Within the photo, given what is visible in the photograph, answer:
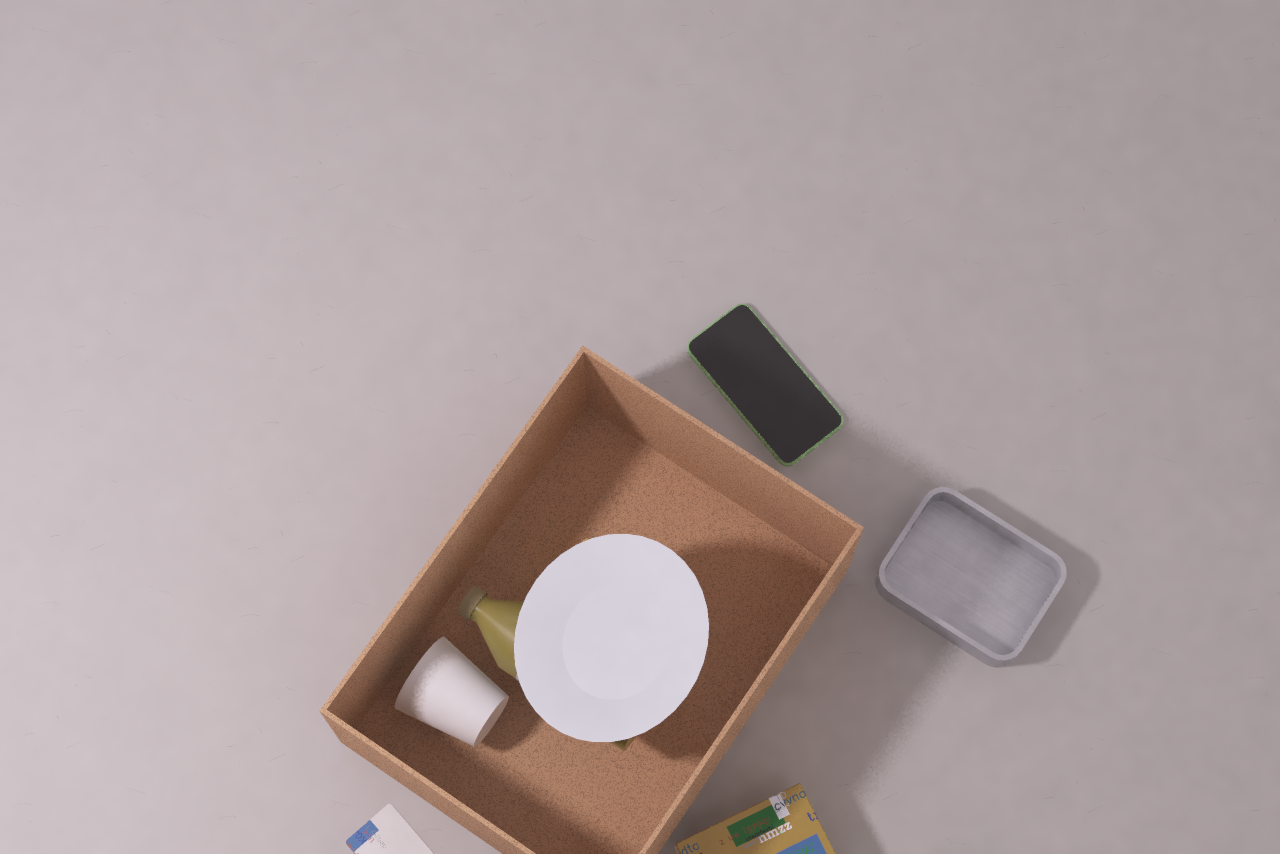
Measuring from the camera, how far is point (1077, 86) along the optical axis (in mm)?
2483

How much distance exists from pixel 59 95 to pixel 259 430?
409mm

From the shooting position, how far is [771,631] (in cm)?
232.2

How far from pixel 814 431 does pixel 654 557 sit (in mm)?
265

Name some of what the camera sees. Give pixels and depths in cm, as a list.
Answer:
- phone (765, 385): 238.4 cm
- plate (611, 638): 219.2 cm

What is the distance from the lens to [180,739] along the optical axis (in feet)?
7.523

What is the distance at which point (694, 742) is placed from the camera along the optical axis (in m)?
2.292

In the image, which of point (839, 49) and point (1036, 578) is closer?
point (1036, 578)

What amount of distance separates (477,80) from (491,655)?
585mm

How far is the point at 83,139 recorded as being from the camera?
246.1 cm

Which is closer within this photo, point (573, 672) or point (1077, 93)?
point (573, 672)

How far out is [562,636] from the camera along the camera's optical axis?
2.212m

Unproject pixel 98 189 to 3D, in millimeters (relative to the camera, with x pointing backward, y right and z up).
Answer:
(-2446, -535, 234)

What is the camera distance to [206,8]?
8.209 ft

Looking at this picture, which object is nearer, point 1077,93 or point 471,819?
point 471,819

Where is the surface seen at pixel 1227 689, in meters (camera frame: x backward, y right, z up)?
(-2.311, 0.548, -0.245)

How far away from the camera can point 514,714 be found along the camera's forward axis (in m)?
2.298

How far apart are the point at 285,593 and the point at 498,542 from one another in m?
0.206
